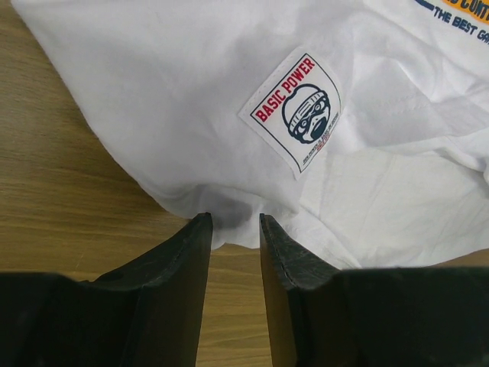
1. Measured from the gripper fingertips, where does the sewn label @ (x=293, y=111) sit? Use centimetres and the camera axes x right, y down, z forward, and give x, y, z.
(2.4, -4.5, -3.5)
